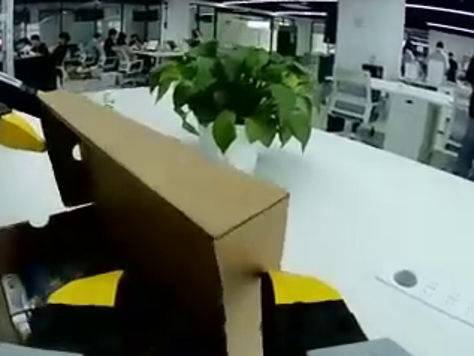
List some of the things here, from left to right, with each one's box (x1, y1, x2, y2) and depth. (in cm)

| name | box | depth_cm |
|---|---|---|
| white office chair | [115, 48, 145, 87] | 574.1 |
| green potted plant | [151, 40, 317, 172] | 61.7 |
| white office chair | [329, 70, 375, 132] | 297.3 |
| white office chair | [426, 55, 447, 88] | 396.1 |
| white office chair | [437, 99, 470, 156] | 202.2 |

